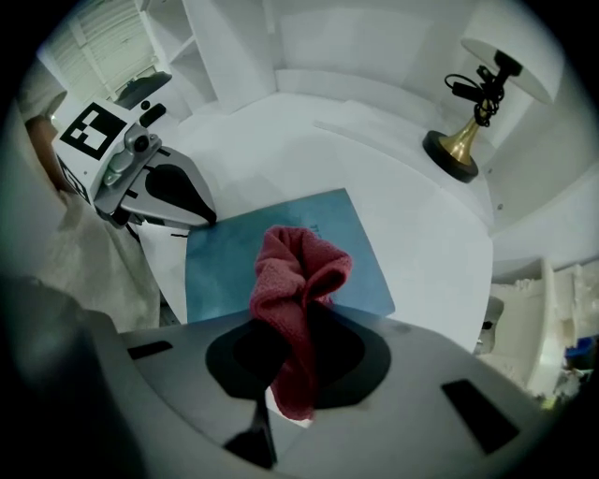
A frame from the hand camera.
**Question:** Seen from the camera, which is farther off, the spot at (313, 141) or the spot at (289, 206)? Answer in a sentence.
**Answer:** The spot at (313, 141) lies farther out.

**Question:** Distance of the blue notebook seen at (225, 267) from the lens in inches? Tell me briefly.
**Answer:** Roughly 5 inches from the viewpoint.

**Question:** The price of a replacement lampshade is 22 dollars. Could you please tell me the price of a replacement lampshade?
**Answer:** 22 dollars

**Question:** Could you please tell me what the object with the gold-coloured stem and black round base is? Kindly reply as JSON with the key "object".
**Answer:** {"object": "lamp"}

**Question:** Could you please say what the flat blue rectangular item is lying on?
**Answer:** It is lying on the white table.

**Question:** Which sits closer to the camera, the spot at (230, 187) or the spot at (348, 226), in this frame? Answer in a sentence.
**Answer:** The spot at (348, 226) is in front.

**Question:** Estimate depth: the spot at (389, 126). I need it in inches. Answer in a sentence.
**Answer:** I'd say 9 inches.

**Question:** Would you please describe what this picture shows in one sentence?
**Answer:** A gripper holds a crumpled red cloth above a flat blue item on a white table, with another gripper bearing a black-and-white marker on the left and a lamp on the right.

